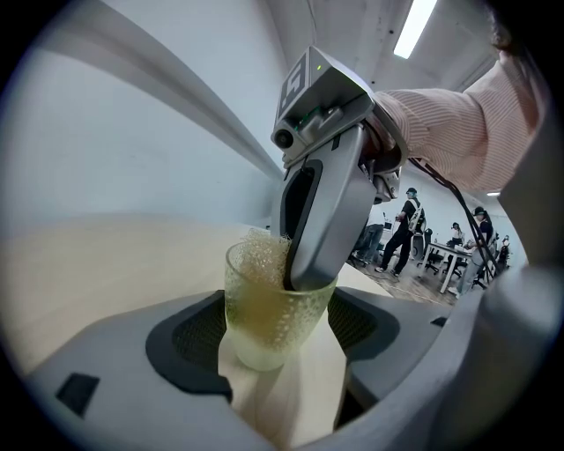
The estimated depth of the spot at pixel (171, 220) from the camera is 483 mm.
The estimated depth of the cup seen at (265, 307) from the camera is 65 mm.
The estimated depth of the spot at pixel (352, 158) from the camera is 76 mm.
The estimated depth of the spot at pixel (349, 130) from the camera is 85 mm.
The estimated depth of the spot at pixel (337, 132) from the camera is 94 mm.
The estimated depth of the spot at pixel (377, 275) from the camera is 1822 mm.
